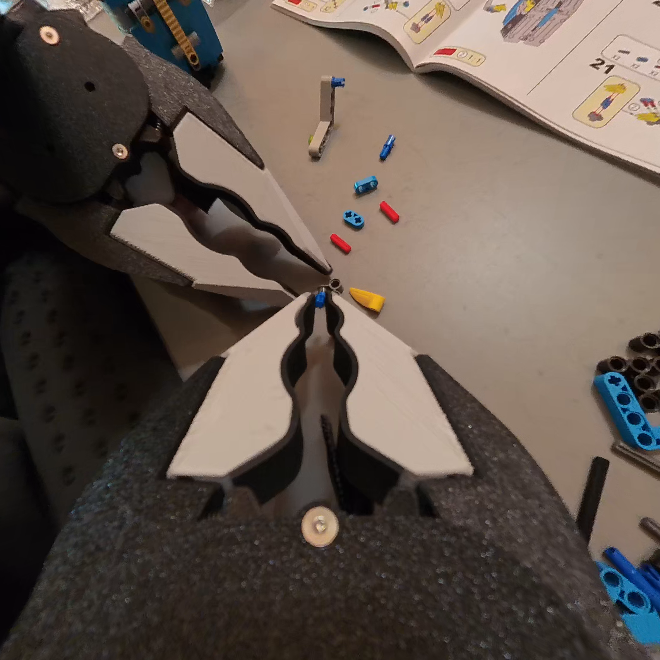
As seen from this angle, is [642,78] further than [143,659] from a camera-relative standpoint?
Yes

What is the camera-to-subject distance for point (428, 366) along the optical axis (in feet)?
0.301

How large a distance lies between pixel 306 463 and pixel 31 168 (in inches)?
6.96

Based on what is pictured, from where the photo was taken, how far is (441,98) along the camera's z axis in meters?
0.213

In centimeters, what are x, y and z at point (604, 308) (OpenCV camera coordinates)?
(13.1, -1.0, 15.2)

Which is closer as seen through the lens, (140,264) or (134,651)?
(134,651)

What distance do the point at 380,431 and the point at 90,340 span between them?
20.9 centimetres

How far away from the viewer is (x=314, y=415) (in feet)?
0.558

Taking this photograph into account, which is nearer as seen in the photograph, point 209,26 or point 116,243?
point 116,243

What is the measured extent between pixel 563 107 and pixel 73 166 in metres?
0.256

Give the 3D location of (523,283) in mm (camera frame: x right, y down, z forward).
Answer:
(101, -24, 164)

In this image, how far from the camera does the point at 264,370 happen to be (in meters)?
0.089

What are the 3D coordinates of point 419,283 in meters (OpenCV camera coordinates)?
(0.051, -0.026, 0.178)

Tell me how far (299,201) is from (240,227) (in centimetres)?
4.6

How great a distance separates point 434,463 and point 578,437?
0.116m

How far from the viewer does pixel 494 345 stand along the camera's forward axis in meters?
0.159

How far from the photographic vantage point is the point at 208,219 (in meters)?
0.232

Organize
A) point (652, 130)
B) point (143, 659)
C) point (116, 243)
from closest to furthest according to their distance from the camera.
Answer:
1. point (143, 659)
2. point (116, 243)
3. point (652, 130)

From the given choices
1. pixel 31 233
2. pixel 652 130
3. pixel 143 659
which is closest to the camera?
pixel 143 659

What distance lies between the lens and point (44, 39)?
0.117 metres

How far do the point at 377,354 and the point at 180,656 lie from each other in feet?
0.243

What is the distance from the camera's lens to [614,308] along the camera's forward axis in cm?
15.1

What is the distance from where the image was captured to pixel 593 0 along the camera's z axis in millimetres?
192
